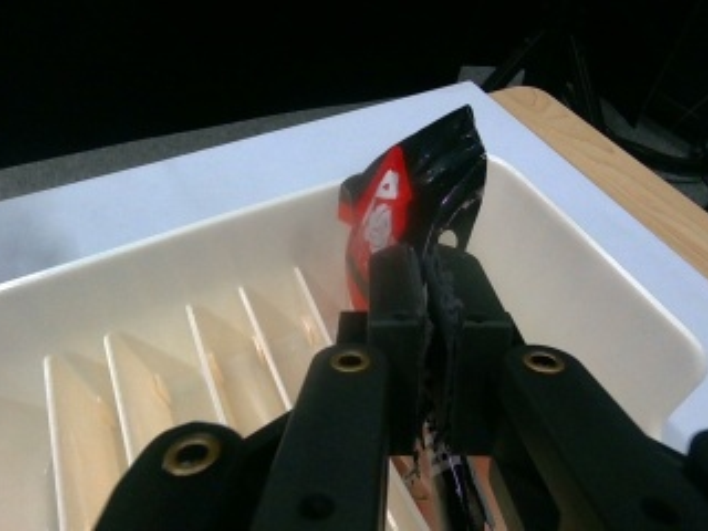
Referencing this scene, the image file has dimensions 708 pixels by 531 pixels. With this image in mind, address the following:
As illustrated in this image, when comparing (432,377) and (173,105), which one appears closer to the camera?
(432,377)

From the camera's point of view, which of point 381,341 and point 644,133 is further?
point 644,133

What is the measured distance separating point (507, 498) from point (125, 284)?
150 millimetres

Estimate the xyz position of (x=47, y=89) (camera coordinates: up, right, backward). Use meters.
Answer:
(0.387, -0.673, -1.075)

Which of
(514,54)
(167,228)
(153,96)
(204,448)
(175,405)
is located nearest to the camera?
(204,448)

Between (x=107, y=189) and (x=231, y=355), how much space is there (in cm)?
17.8

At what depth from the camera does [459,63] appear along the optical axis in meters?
1.387

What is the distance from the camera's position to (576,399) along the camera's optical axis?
0.203ft

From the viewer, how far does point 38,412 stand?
0.197m

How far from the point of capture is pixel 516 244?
0.201 m

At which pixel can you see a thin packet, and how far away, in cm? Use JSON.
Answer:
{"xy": [412, 189], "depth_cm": 11.5}

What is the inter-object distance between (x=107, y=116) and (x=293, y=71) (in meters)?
0.462

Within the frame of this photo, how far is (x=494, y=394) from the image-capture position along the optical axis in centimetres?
7.6

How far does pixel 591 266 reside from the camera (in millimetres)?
170

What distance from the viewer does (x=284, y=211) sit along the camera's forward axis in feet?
0.606

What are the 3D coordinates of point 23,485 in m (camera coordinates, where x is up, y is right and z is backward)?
(-0.087, -0.130, -0.193)

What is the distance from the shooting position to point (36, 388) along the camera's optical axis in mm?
187

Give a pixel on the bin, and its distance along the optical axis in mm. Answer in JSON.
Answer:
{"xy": [609, 304], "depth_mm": 166}

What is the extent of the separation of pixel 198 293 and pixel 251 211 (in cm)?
4.0
